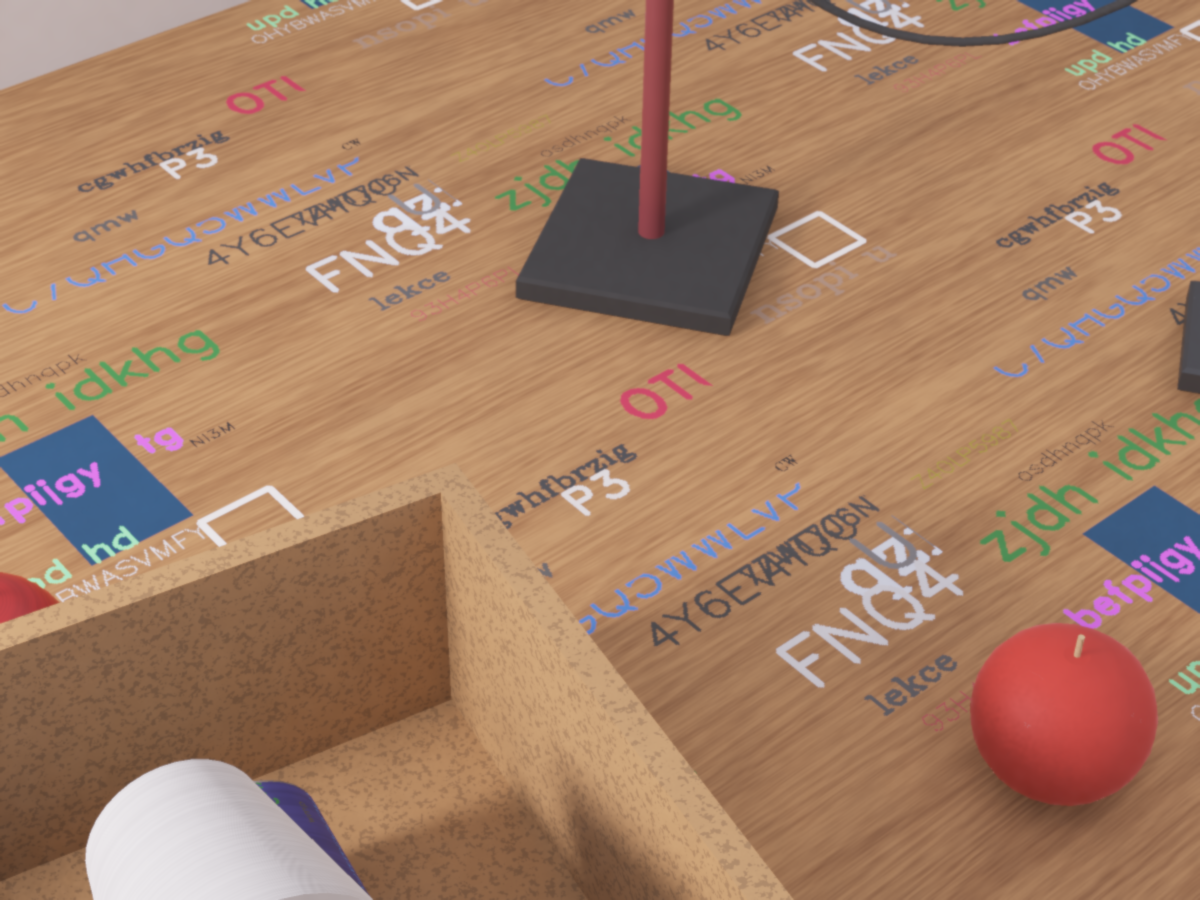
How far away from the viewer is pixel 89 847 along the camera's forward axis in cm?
66.0

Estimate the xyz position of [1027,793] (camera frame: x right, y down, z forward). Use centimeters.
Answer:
(16.8, 13.5, 79.6)

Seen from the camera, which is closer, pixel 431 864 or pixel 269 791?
pixel 269 791

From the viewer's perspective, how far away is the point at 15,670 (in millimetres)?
716

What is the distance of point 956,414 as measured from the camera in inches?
39.38

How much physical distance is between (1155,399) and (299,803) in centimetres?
49.9

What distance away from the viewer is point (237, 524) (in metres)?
0.933

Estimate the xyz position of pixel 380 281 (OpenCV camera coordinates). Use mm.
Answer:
(-117, -90, 1077)

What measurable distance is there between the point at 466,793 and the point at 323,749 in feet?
0.207

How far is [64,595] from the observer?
2.944 ft

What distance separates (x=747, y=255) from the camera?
1.074 meters

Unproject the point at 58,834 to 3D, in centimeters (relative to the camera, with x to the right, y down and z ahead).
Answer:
(-20.7, 14.7, 77.7)

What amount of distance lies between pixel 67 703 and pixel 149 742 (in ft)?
0.147

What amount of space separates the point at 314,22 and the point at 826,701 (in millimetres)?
635

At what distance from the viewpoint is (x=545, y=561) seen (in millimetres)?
918

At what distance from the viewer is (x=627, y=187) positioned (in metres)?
1.121

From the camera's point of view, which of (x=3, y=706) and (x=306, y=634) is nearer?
(x=3, y=706)

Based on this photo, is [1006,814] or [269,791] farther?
[1006,814]

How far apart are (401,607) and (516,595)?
83 millimetres

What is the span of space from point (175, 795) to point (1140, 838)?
0.385 m

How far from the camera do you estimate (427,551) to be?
0.788 meters
